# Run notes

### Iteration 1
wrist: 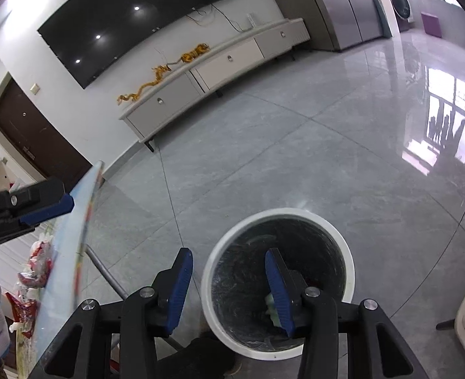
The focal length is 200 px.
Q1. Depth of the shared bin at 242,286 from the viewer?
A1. ~38.7 cm

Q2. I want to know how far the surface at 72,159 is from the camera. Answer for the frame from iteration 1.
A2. ~199.8 cm


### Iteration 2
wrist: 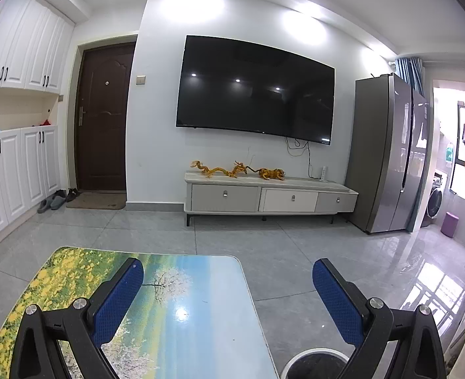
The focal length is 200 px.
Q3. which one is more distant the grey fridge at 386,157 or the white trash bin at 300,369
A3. The grey fridge

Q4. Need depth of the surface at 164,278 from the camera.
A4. ~43.5 cm

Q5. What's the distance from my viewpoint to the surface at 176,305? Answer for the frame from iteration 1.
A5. ~7.7 cm

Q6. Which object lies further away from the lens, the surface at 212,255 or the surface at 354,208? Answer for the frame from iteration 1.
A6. The surface at 354,208

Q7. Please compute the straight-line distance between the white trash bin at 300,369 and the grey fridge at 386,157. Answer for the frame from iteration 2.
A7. ~196.7 cm

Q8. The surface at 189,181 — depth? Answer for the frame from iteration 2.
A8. ~157.0 cm

